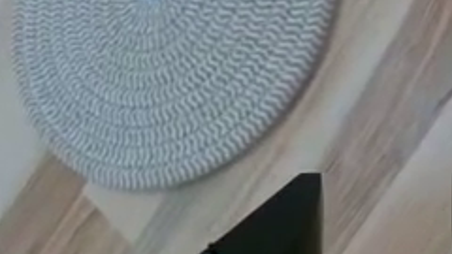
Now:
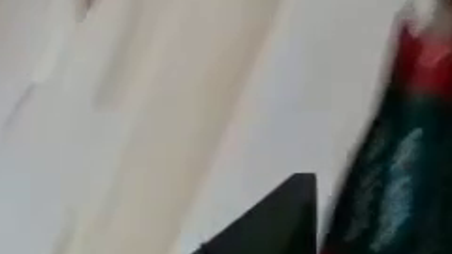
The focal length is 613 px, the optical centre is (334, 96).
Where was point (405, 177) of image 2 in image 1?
out of view
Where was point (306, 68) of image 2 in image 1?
out of view
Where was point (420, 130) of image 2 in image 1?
out of view
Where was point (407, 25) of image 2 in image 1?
out of view
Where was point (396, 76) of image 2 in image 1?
out of view
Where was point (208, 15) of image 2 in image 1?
out of view
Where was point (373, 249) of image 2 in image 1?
out of view
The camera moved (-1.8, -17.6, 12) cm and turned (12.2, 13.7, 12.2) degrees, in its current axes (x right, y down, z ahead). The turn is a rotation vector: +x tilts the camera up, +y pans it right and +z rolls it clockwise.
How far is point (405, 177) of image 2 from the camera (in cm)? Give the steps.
Same point in image 1: out of view, so can't triangulate
Depth: about 12.3 cm
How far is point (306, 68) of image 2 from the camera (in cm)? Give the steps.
Same point in image 1: out of view, so can't triangulate
Depth: about 21.5 cm
